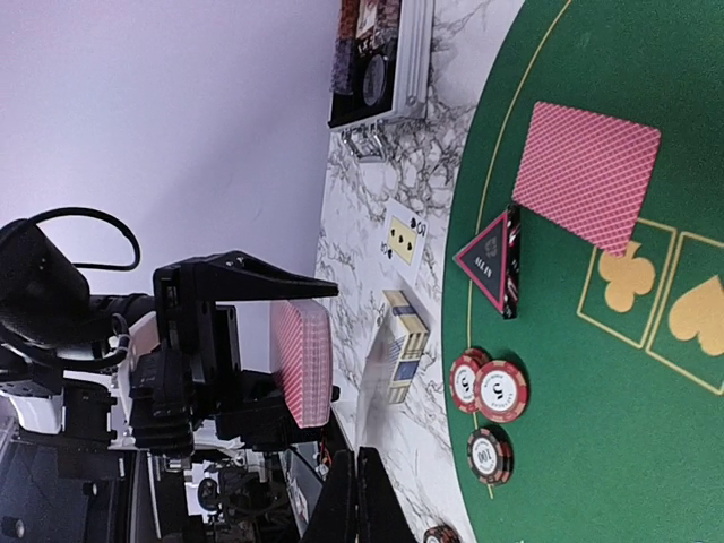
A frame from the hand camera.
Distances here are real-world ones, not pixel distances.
spatial distance point x=209, y=45 to point x=384, y=80 - 13.3 in.
sensor-to-point x=358, y=136 distance - 17.3 in.
camera range to point x=571, y=399 - 7.0 in.
measured depth of point x=415, y=303 - 13.6 in.
lens-to-point x=209, y=45 distance - 20.6 in.
